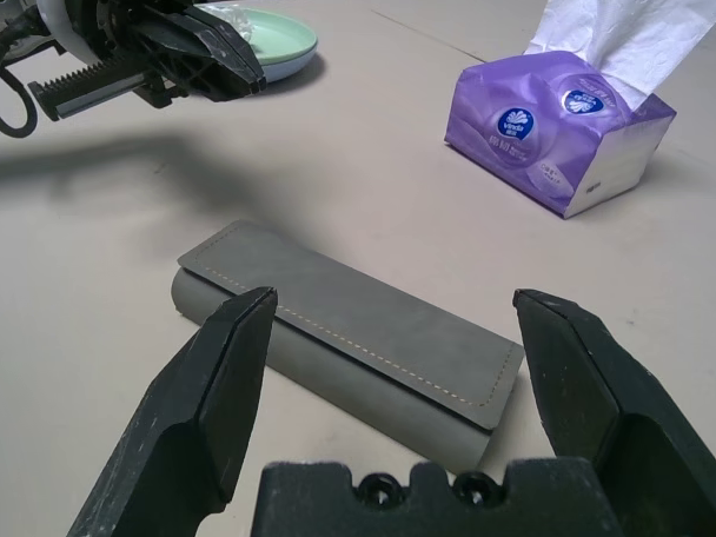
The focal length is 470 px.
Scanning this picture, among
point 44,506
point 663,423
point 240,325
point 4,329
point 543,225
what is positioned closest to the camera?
point 663,423

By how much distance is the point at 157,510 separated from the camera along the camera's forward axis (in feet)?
0.23

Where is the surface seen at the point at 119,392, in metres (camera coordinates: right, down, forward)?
(-0.098, 0.051, 0.188)

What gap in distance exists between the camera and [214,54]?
180 mm

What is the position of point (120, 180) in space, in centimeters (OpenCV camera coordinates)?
(-15.5, -5.7, 30.0)

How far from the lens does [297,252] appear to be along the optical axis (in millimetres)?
222

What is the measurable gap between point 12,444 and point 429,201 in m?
0.25

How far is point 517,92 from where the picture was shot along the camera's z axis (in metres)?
0.31

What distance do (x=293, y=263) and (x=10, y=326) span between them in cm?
13.2

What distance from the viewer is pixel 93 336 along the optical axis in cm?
20.8

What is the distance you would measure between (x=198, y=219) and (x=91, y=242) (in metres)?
0.06

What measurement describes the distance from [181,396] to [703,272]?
0.32 metres

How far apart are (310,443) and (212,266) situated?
0.289ft

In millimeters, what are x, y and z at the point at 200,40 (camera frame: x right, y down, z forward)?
(-62, -91, 183)

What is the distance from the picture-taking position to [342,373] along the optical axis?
0.19 metres

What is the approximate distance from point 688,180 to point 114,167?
42.6 cm

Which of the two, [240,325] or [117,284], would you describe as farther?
[117,284]

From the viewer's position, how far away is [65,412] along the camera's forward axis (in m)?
0.18

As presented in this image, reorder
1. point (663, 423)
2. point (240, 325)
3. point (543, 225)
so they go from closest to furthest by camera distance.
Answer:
point (663, 423), point (240, 325), point (543, 225)

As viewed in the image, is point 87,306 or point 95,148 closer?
point 87,306

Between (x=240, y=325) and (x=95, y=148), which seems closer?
(x=240, y=325)

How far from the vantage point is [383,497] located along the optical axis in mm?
62

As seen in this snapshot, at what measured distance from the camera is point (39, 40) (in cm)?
23.4
